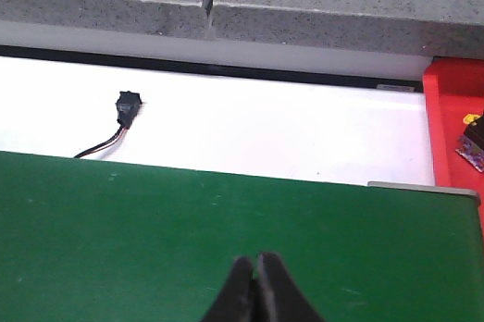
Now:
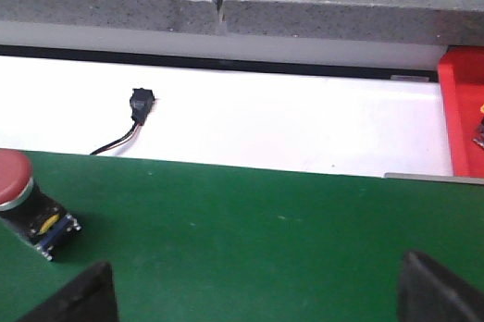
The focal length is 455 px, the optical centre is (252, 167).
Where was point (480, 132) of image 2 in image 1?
[462, 143]
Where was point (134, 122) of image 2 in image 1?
[120, 126]
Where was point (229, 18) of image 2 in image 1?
[218, 24]
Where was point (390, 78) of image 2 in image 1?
[376, 87]
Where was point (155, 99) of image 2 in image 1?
[142, 103]
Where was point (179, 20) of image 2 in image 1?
[168, 24]
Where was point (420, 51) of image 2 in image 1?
[406, 61]
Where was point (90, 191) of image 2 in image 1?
[73, 193]
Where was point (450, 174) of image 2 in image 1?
[432, 184]
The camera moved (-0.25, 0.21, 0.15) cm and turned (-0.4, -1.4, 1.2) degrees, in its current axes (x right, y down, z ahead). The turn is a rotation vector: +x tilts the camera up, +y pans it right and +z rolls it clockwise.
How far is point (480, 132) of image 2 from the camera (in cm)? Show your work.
Same point in image 1: (462, 143)
Lens distortion: small
With the camera's turn undone = (462, 143) rotated by (0.4, 1.4, -1.2) degrees = (475, 135)
Shift in x = 475 - 480 = -5 px, too small to triangulate
Estimated depth ≈ 40.7 cm
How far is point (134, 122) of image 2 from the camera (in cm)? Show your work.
Same point in image 1: (120, 126)
Lens distortion: small
With the camera's turn undone = (120, 126) rotated by (0.4, 1.4, -1.2) degrees = (131, 126)
Shift in y = 126 - 122 = 4 px, too small to triangulate
Estimated depth ≈ 46.0 cm
